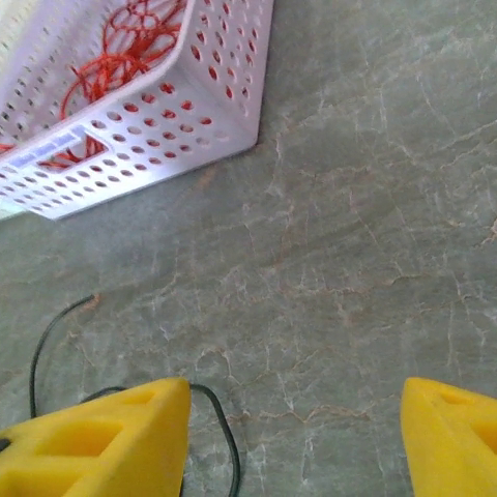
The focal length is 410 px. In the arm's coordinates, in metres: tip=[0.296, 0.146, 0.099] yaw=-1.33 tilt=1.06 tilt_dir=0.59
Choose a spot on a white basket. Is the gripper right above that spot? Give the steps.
White basket: pixel (200, 121)
Spot straight below the gripper: (409, 426)
Offset right in the image: about -0.089 m
Offset up in the image: about 0.168 m
Image right, in the arm's axes = (cos(yaw), sin(yaw)) = (cos(-1.33), sin(-1.33)) = (0.238, -0.971)
Image up, in the arm's axes = (-sin(yaw), cos(yaw)) = (0.971, 0.238)
Move = offset right * image right + offset up * image up = -0.089 * (0.238, -0.971) + 0.168 * (0.971, 0.238) = (0.142, 0.126) m
Target = tip + move = (0.296, 0.146) + (0.142, 0.126) = (0.438, 0.272) m
Distance to move = sqrt(0.142^2 + 0.126^2) = 0.190 m
Lined up (within 0.02 m)? 0.190 >= 0.02, so no
